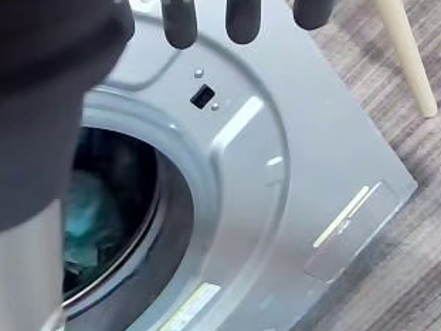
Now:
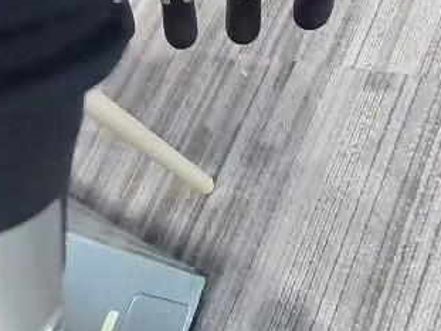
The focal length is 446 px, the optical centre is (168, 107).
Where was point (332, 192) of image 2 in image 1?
out of view
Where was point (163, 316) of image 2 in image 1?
[386, 201]
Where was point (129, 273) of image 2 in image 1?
[386, 162]
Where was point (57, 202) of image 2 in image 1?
on the gripper
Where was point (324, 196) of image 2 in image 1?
out of view
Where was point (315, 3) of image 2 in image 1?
on the gripper
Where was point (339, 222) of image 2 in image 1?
out of view
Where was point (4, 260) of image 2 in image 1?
on the gripper
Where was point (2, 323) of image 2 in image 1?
on the gripper
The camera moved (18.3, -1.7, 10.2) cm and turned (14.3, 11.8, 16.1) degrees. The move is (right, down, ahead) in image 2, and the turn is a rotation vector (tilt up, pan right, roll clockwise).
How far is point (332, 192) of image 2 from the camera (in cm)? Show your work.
In image 1: out of view, so can't triangulate
Depth ≈ 46.1 cm
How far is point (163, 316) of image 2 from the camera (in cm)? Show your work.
In image 1: (386, 201)
Lens distortion: small
With the camera's turn undone = (386, 201) rotated by (-14.3, -11.8, -16.1) degrees = (324, 259)
Disparity in x = 324 - 163 = 161 px
Pixels from centre = 324 - 168 = 156 px
Depth = (focal length · move right - pixels from centre · move ahead) / disparity = (446 · 18.3 - 156 · 10.2) / 161 = (8161.8 - 1591.2) / 161 = 6570.6 / 161 = 40.8 cm
